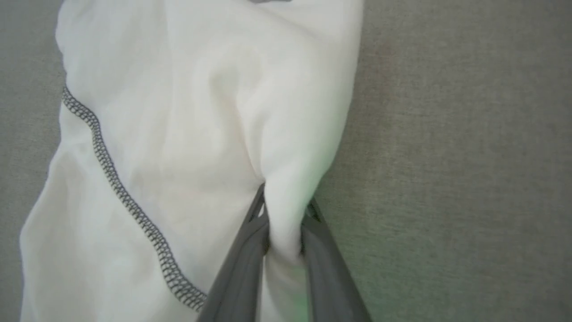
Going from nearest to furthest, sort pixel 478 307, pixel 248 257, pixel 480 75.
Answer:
pixel 248 257
pixel 478 307
pixel 480 75

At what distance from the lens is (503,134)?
110 mm

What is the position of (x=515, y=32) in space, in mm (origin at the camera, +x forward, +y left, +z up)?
(126, -143, 79)

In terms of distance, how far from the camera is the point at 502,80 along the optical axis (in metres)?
0.12

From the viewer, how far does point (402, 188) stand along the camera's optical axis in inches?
4.35

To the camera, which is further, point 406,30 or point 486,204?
point 406,30

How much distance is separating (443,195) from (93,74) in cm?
20.8

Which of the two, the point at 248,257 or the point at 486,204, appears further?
the point at 486,204

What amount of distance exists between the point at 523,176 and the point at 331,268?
116 mm

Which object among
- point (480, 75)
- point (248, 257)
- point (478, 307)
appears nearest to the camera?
point (248, 257)

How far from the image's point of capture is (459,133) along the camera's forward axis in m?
0.11

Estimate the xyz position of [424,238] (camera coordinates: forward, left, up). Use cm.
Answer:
(10.4, -6.8, -3.8)

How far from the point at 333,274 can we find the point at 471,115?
0.384 ft

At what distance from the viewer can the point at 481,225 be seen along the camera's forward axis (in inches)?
3.98

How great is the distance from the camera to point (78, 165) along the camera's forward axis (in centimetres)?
12.4

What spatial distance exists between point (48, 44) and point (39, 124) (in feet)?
0.27

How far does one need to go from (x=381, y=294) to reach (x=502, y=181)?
81 mm

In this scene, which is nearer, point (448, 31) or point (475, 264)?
point (475, 264)

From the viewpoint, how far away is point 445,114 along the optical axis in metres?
0.12

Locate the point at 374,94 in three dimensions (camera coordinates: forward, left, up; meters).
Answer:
(0.124, -0.051, 0.038)

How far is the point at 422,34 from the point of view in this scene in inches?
5.19

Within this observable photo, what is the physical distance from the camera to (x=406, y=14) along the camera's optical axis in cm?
13.7
